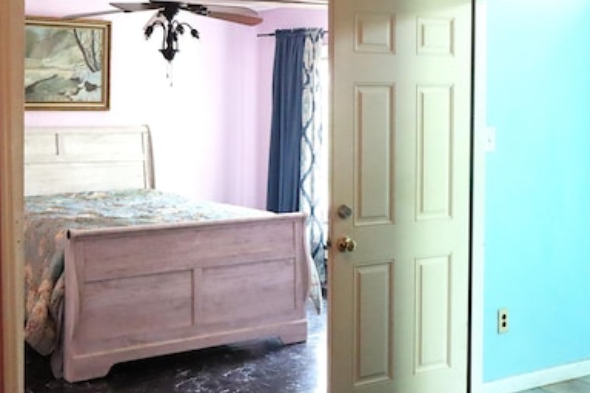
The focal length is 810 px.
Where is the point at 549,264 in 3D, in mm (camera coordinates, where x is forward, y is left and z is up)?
(4332, -1327, -351)

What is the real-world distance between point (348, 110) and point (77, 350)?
206 centimetres

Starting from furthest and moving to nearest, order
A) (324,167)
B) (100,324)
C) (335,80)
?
(324,167) → (100,324) → (335,80)

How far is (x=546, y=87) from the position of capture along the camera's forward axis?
4.24 m

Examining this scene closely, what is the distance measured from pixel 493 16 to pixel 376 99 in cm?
99

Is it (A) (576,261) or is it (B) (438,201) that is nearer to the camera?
(B) (438,201)

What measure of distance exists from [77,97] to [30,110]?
40 cm

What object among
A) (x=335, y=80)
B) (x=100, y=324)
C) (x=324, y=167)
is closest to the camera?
(x=335, y=80)

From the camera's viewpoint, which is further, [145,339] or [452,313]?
[145,339]

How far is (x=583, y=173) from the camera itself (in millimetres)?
4426

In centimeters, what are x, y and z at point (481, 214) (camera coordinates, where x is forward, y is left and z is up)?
(387, -88, -8)

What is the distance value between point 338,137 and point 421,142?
45 centimetres

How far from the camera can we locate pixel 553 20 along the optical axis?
424 cm

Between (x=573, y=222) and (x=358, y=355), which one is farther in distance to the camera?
(x=573, y=222)

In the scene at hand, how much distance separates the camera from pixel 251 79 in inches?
297

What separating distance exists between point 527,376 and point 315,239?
2.65 meters

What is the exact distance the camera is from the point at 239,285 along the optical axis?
15.8 ft

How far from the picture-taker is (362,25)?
3356 millimetres

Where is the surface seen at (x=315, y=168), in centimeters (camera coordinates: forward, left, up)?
(673, -16, 23)

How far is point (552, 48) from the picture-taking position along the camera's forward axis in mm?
4243

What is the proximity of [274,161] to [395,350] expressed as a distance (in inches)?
142

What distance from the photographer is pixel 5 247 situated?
290 cm

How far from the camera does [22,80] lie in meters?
2.92
